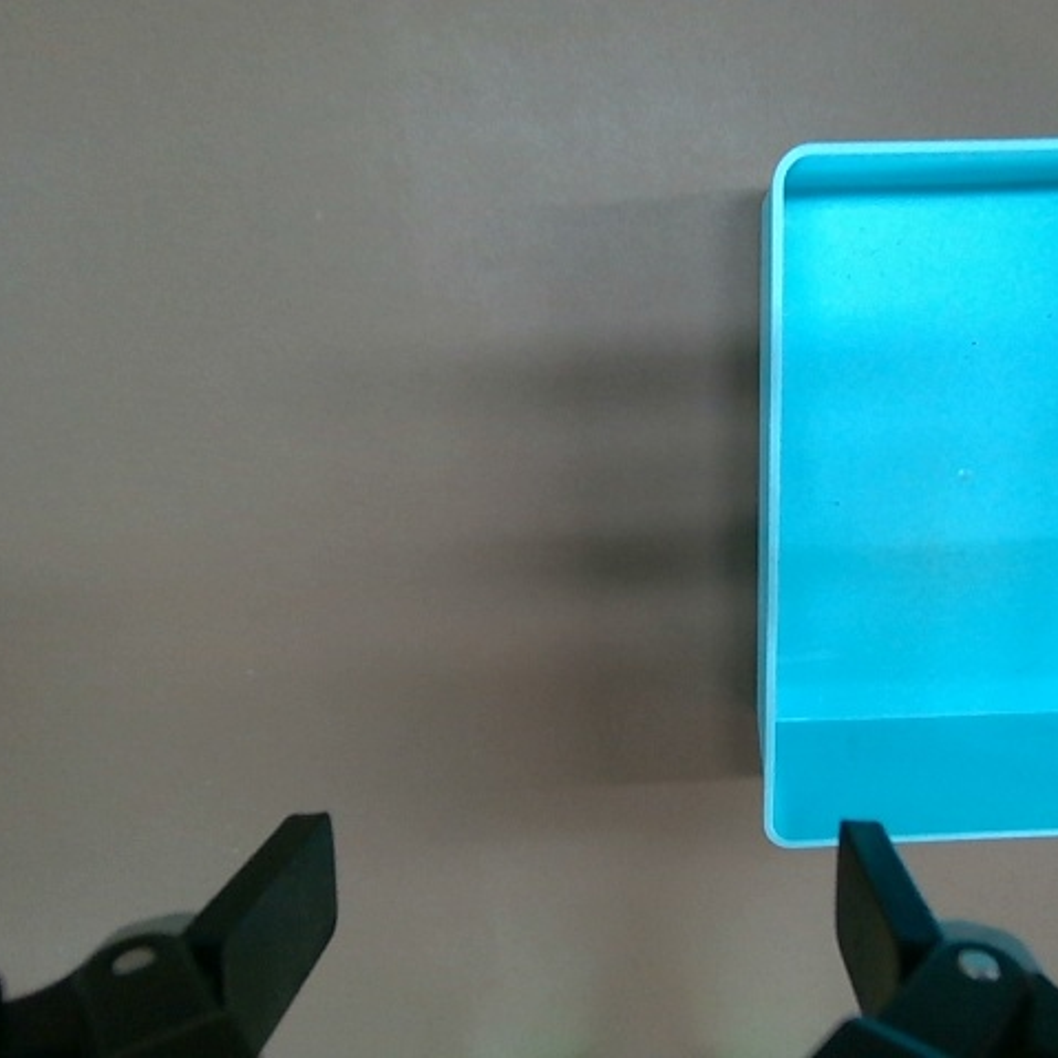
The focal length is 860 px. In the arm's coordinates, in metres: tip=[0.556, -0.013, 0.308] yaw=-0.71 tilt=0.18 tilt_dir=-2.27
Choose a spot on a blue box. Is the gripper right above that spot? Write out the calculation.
Blue box: at (1054, 361)
Spot straight below the gripper: (622, 471)
Error right in the image ~ 0.226 m
Error up in the image ~ 0.056 m
Image right, in the arm's axes = (cos(yaw), sin(yaw)) = (cos(-0.71), sin(-0.71)) = (0.758, -0.652)
Image up, in the arm's axes = (-sin(yaw), cos(yaw)) = (0.652, 0.758)
Move = error right * image right + error up * image up = 0.226 * (0.758, -0.652) + 0.056 * (0.652, 0.758) = (0.208, -0.105) m
Goal = tip + move = (0.556, -0.013) + (0.208, -0.105) = (0.764, -0.118) m
Distance to move = sqrt(0.208**2 + (-0.105)**2) = 0.233 m
Lined up (within 0.02 m)? 0.233 >= 0.02, so no
